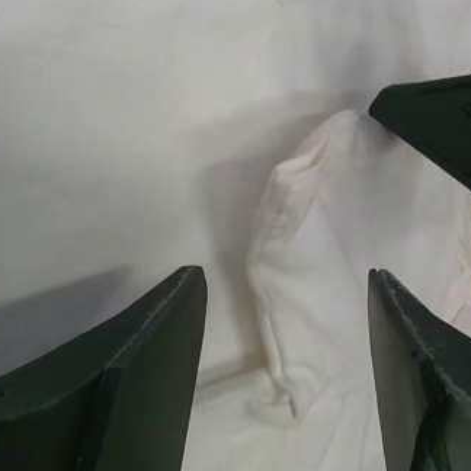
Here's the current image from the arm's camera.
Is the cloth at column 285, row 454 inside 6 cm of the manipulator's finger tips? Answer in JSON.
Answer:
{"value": false}
